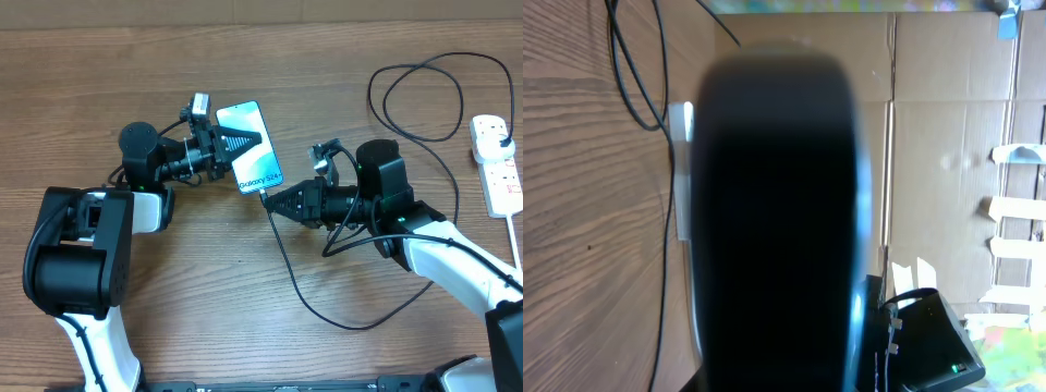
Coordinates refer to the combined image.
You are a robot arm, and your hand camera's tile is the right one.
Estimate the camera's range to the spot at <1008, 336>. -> About 105.7 cm.
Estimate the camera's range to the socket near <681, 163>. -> About 51.1 cm.
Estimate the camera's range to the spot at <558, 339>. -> About 24.5 cm.
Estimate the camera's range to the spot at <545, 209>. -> About 23.3 cm.
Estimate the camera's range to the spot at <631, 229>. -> About 36.7 cm.
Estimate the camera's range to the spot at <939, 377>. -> About 25.8 cm.
